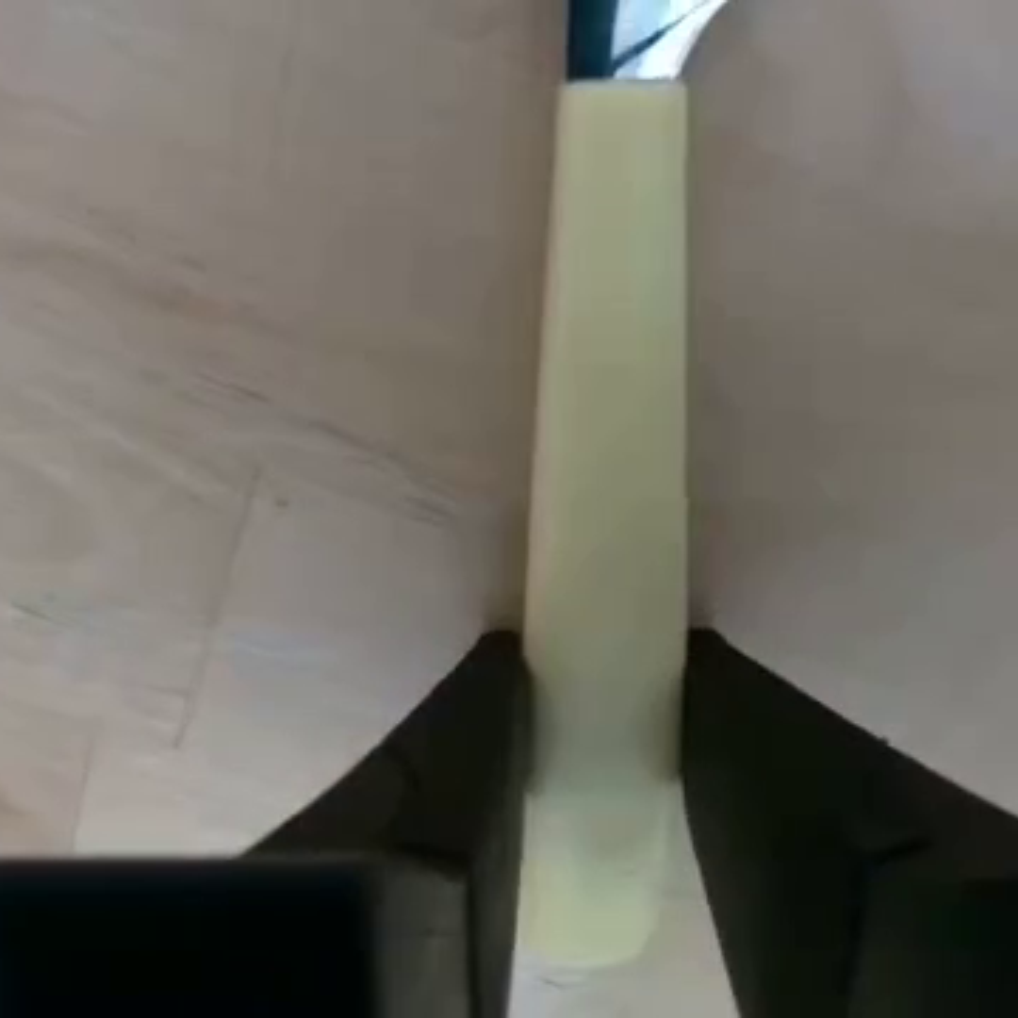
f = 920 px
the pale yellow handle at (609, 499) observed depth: 3 inches
